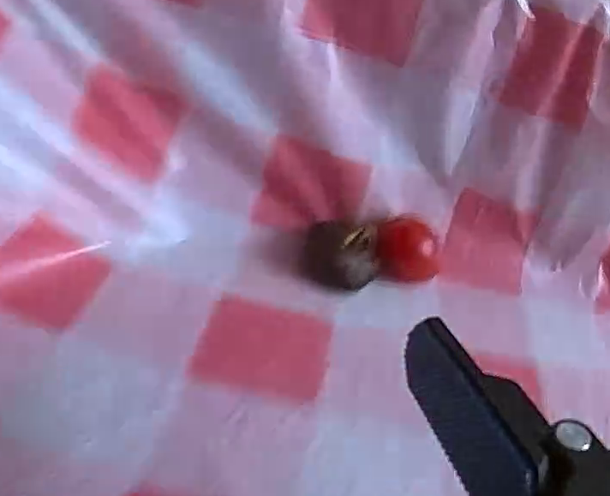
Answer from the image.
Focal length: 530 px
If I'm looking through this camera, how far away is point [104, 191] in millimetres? Roughly 257 millimeters
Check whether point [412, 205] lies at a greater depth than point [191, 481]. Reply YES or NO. YES
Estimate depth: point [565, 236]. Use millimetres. Roughly 295 millimeters
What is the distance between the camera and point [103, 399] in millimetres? Roughly 192 millimeters
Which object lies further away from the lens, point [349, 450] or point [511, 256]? Point [511, 256]
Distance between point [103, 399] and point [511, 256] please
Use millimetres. Roughly 239 millimeters
